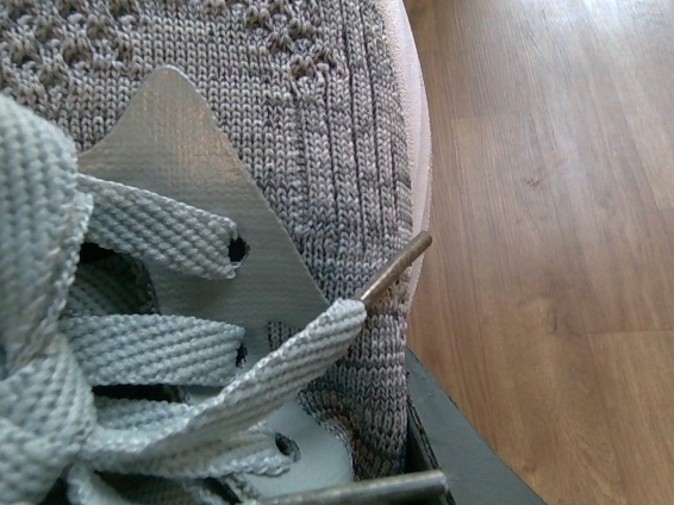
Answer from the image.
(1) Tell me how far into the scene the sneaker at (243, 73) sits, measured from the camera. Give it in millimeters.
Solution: 90
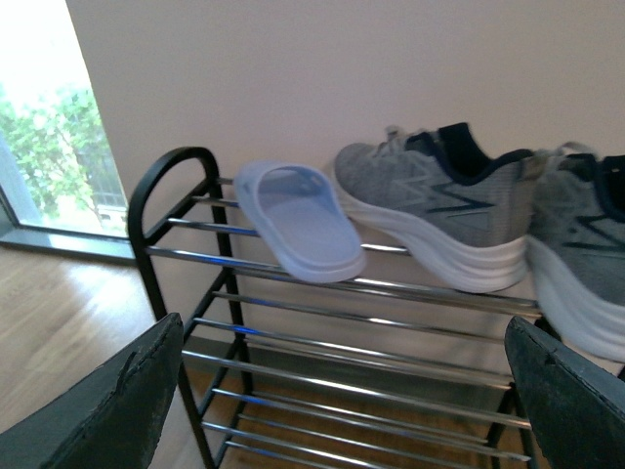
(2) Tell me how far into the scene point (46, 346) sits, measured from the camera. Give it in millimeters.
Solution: 1001
